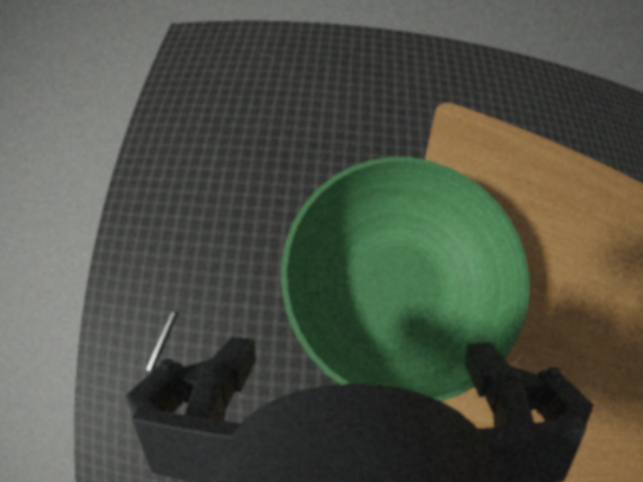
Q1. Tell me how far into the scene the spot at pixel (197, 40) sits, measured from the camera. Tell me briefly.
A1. The spot at pixel (197, 40) sits about 12.4 in away.

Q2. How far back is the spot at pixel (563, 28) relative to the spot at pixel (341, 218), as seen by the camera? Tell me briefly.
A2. Roughly 44.8 in farther from the camera.

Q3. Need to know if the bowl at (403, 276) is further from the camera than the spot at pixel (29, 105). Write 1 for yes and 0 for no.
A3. 0

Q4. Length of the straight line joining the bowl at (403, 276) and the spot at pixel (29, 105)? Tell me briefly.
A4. Approximately 65.1 in.

